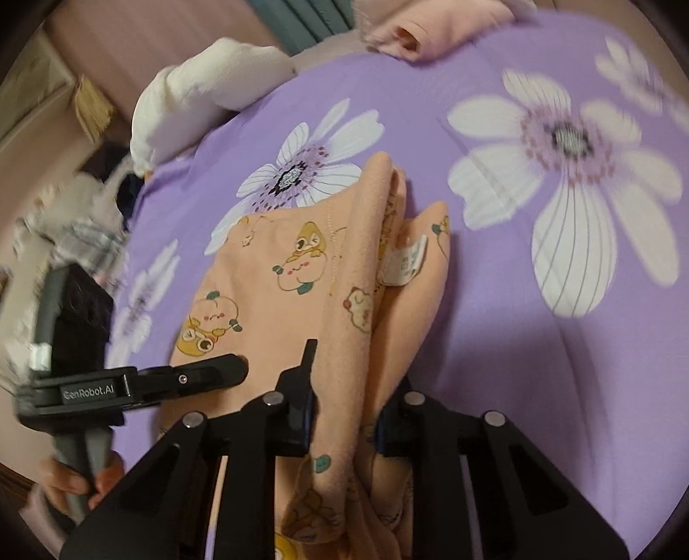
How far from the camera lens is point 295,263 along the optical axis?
0.17 metres

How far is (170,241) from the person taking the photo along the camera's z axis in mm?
411

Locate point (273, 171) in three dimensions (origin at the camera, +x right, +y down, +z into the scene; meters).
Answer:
(-0.096, -0.146, 0.328)

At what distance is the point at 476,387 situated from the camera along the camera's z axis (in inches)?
3.89

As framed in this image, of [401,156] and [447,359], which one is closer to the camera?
[447,359]

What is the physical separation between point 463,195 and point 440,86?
0.18 m

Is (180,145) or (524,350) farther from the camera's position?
(180,145)

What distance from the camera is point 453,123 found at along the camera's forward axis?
195mm

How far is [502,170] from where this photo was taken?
14.7 cm

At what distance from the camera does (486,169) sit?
15.5 cm

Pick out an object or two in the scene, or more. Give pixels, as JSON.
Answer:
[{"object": "pink cloth", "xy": [413, 37]}]

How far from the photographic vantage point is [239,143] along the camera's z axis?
40.7 cm

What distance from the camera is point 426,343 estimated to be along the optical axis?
121 millimetres

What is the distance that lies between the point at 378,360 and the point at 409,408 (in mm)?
22

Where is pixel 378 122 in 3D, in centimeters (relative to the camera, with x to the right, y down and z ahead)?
(3.7, -17.3, 25.5)

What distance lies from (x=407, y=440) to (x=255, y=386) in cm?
9.6

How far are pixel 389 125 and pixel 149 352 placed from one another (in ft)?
1.25

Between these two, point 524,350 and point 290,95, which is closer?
point 524,350
